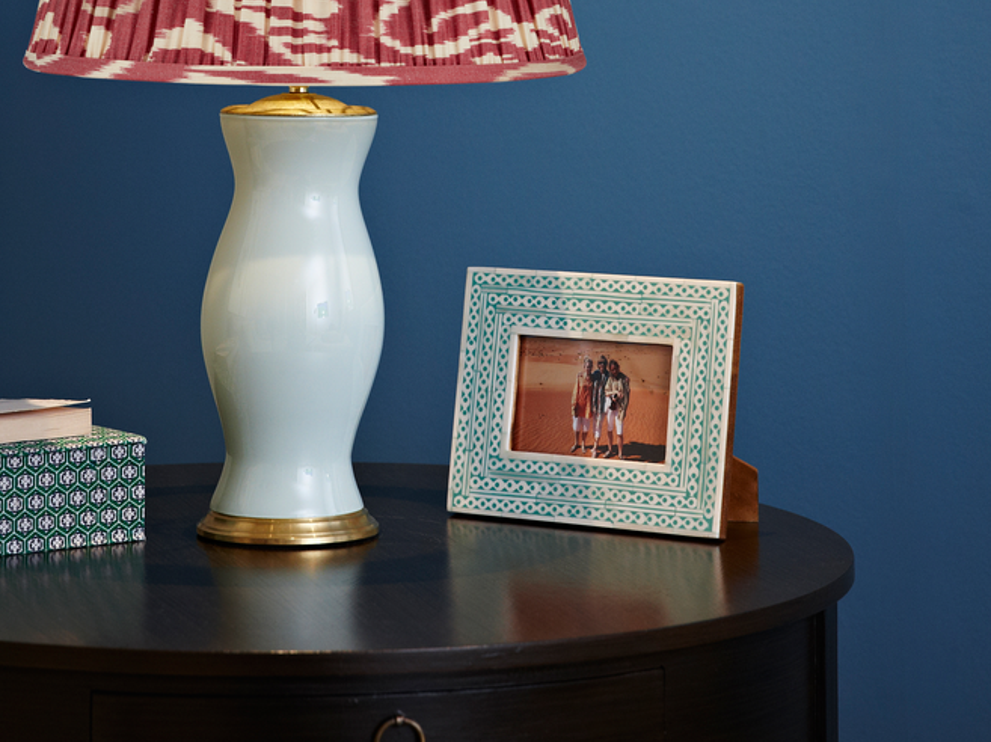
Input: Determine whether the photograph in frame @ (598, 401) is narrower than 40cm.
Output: Yes.
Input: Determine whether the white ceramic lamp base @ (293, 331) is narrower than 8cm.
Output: No.
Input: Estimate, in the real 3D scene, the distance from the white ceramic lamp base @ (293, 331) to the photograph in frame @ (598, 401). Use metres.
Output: About 0.249m, straight-line.
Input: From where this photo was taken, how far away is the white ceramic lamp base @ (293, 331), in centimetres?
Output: Estimated at 154.1cm.
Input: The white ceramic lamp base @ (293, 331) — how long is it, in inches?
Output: Roughly 11.6in.
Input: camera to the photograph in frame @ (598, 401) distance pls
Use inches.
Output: It's 64.9in away.
